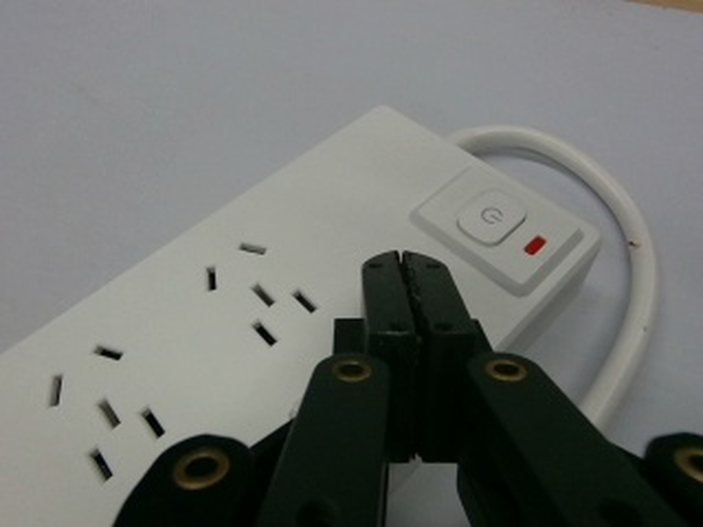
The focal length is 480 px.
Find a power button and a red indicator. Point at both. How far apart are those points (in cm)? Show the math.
Power button: at (491, 216), depth ≈ 12.7 cm
Red indicator: at (537, 244), depth ≈ 12.1 cm
Gap across the image ≈ 1.3 cm
Depth gap = 12.7 - 12.1 = 0.6 cm
Total distance = sqrt(gap across the image^2 + depth gap^2) = sqrt(1.3^2 + 0.6^2) = 1.4 cm
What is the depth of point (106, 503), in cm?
9.4
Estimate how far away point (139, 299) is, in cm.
12.2
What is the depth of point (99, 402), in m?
0.11
